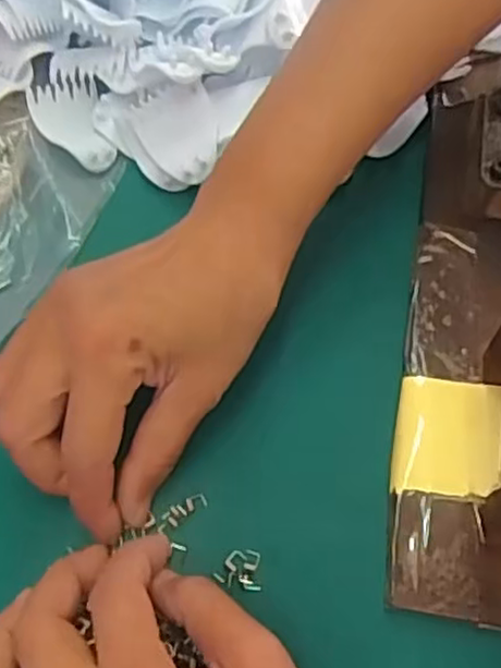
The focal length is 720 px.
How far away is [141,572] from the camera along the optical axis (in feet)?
0.823

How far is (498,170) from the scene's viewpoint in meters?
0.329

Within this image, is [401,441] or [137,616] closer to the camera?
[137,616]

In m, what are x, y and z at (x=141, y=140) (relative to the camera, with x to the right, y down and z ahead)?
(-0.054, -0.094, 0.366)

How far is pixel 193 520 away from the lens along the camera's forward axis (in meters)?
0.294

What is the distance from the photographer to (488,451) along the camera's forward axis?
294 millimetres

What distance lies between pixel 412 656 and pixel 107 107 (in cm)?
29.4

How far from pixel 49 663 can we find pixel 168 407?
100 mm

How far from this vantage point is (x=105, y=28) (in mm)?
365

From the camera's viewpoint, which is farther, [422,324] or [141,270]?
[422,324]

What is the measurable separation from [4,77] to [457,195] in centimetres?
23.4

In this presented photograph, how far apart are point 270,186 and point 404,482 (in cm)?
12.9

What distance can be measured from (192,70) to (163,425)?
17.4 cm

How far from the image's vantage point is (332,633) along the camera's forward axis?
27.5cm

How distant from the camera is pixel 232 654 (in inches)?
9.10

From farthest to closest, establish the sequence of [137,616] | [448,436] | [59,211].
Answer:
1. [59,211]
2. [448,436]
3. [137,616]

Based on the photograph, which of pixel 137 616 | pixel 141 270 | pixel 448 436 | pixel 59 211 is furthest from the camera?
pixel 59 211

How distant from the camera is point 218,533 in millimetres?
290

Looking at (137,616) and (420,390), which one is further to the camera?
(420,390)

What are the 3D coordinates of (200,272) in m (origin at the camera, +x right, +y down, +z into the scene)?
(-0.019, -0.022, 0.276)

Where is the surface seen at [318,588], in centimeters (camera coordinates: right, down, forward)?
(2.8, 10.3, 28.3)

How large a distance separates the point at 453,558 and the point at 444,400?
0.066 m

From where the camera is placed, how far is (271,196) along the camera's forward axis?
0.282 meters
